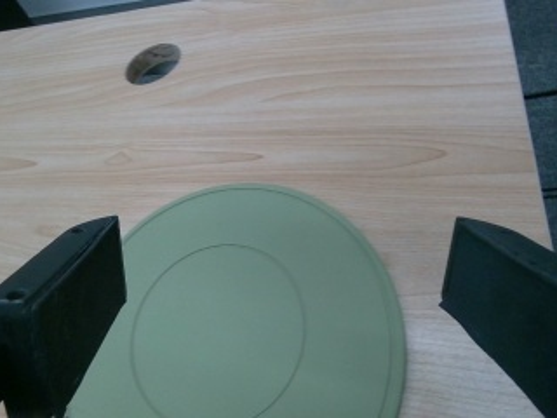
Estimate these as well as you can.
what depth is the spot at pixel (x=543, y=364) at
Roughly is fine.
It's roughly 7 centimetres from the lens.
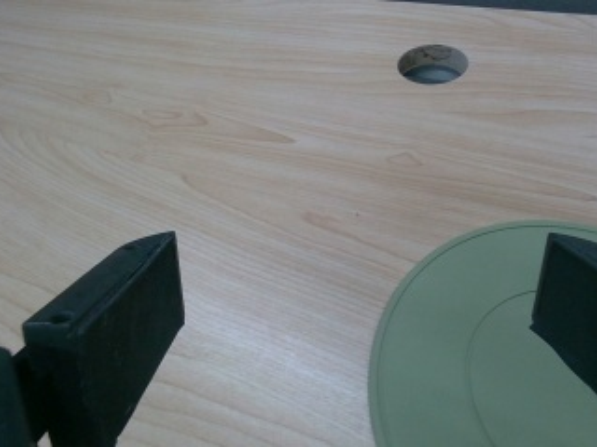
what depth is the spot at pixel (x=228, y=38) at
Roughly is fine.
It's roughly 36 centimetres from the lens.
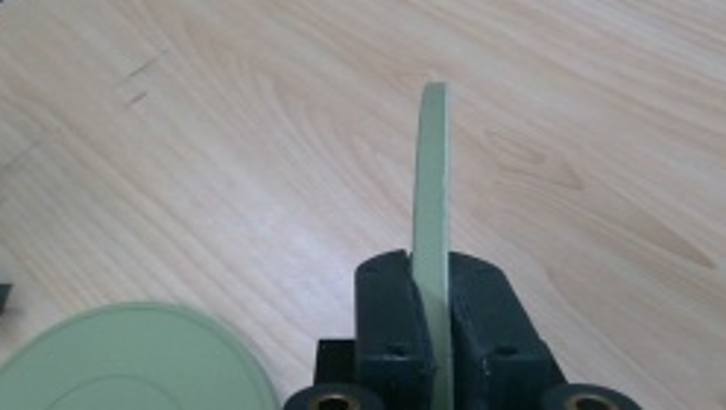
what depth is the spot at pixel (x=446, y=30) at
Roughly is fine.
It's roughly 40 centimetres from the lens.
